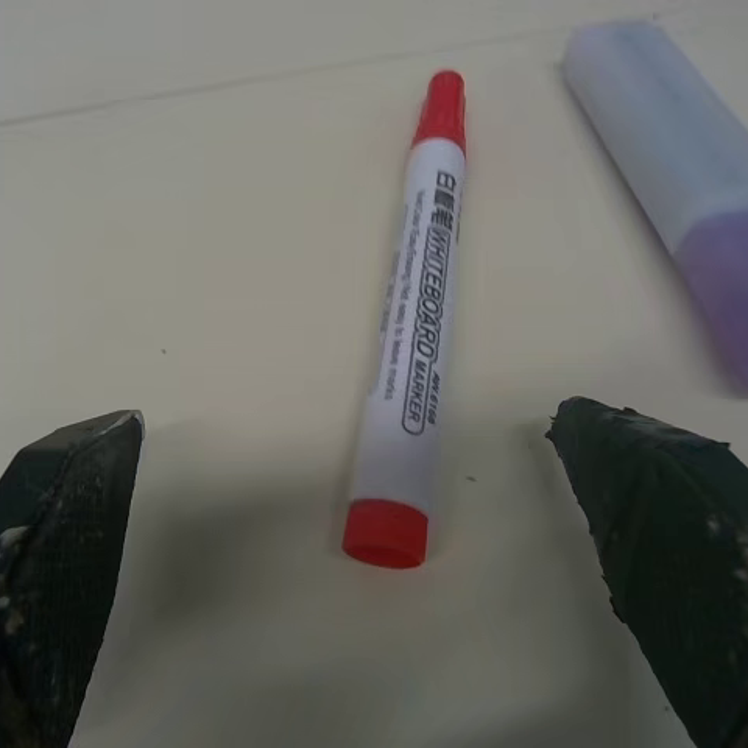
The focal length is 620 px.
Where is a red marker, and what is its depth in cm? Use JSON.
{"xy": [412, 382], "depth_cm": 11.2}
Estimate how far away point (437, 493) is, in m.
0.112
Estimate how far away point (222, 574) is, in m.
0.103
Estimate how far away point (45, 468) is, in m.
0.071
